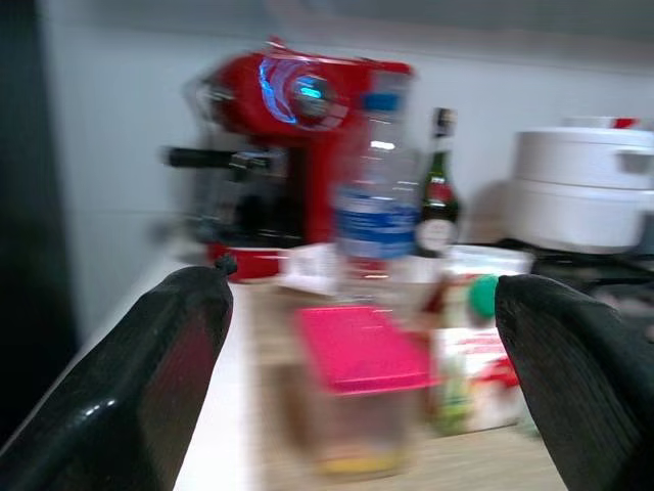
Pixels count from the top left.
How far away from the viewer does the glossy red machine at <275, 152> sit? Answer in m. 0.528 m
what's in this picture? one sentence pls A blurry view between two dark gripper fingers of a kitchen counter with an espresso-style coffee machine, bottles, a lidded tub, a carton and a pot on a stove.
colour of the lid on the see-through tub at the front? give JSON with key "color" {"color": "pink"}
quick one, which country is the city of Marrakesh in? Morocco
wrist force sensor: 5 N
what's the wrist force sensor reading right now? The wrist force sensor reads 5 N.
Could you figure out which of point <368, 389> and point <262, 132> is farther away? Point <262, 132>
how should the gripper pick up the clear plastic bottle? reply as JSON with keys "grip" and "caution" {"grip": "close gently around the body from the side, keeping it upright", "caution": "thin plastic can crush, so use low force and avoid bumping the items around it"}
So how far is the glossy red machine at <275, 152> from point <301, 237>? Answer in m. 0.113 m
